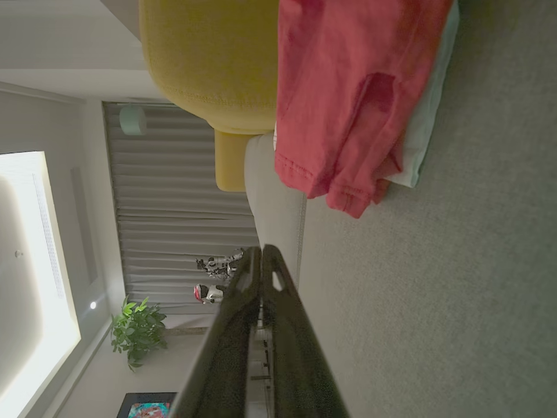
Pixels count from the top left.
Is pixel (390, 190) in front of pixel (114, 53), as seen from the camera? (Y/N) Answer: Y
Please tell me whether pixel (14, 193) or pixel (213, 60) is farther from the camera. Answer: pixel (14, 193)
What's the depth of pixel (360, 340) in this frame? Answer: 24.0cm
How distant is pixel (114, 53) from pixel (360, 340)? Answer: 203.7cm
